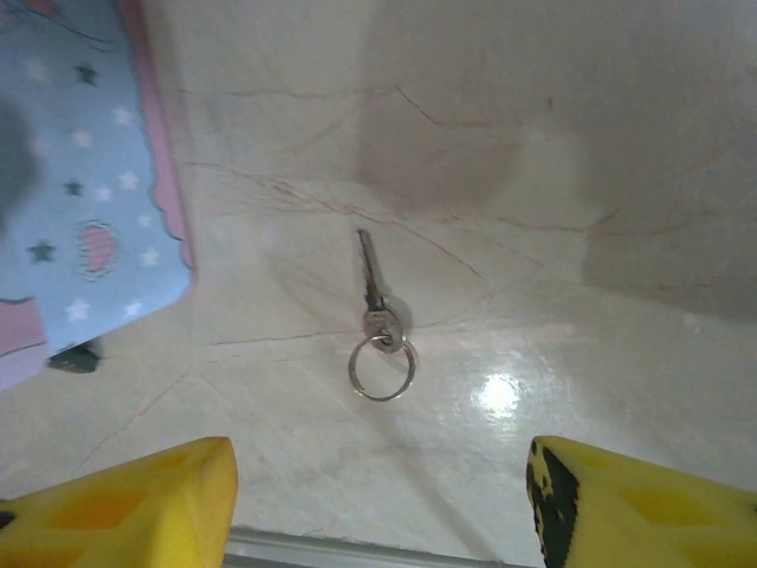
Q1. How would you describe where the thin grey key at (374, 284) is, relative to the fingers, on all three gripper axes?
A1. 0.3 cm to the left, then 0.8 cm up, then 6.4 cm forward

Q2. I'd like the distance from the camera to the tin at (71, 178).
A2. 13.2 cm

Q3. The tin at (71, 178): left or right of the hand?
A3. left

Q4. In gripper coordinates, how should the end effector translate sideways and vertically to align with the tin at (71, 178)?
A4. 9.0 cm to the left, then 4.2 cm up

